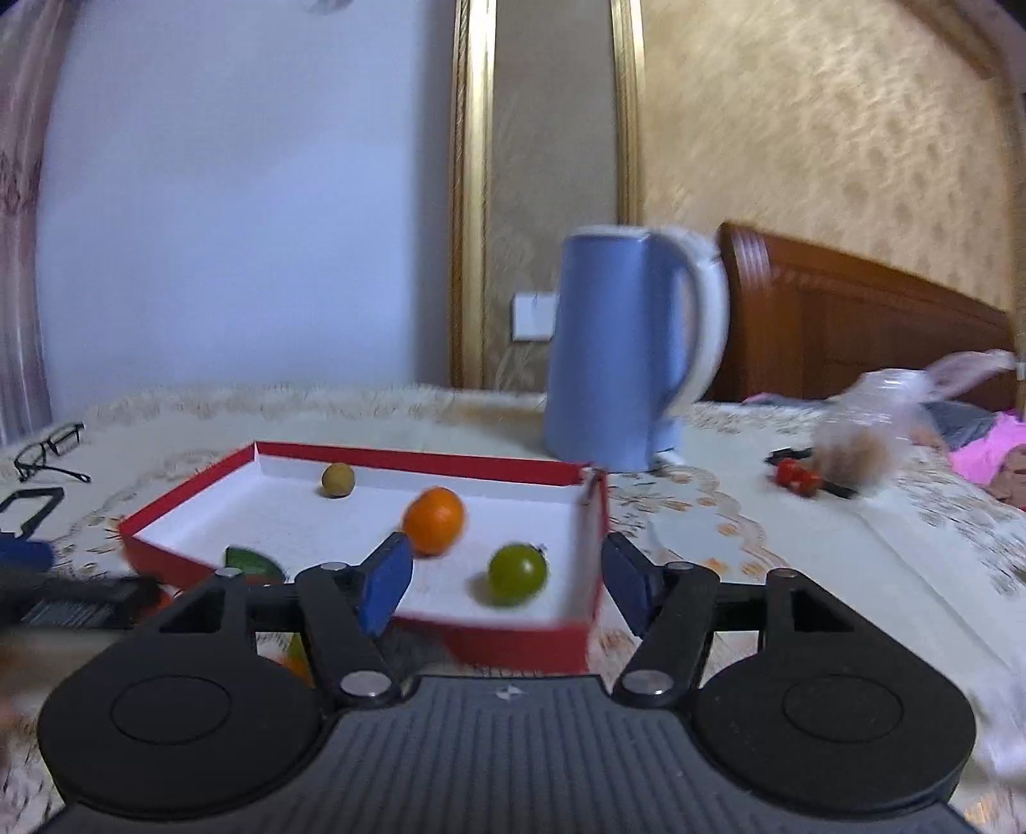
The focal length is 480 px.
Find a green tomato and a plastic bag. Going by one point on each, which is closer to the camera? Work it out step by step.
Green tomato: pixel (518, 568), depth: about 25.5 cm
Plastic bag: pixel (860, 441), depth: about 35.5 cm
Compare the depths: 25.5 < 35.5
Closer to the camera: green tomato
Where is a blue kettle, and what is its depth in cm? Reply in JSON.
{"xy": [642, 314], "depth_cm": 41.8}
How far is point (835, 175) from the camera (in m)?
1.005
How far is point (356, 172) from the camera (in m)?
0.925
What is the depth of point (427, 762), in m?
0.043
